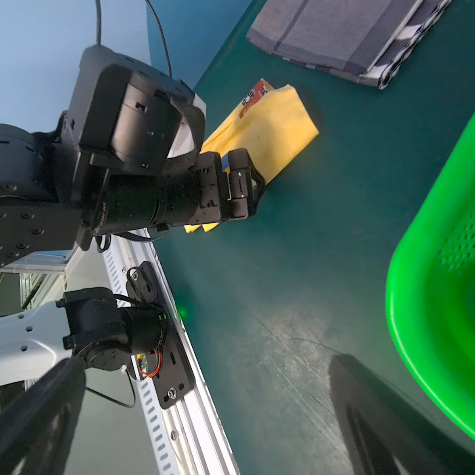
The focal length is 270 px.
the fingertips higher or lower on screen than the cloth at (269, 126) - Lower
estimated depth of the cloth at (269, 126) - 32.4 cm
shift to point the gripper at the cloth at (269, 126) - Right: 8.4 cm; up: 4.8 cm
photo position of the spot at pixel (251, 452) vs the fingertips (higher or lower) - Lower
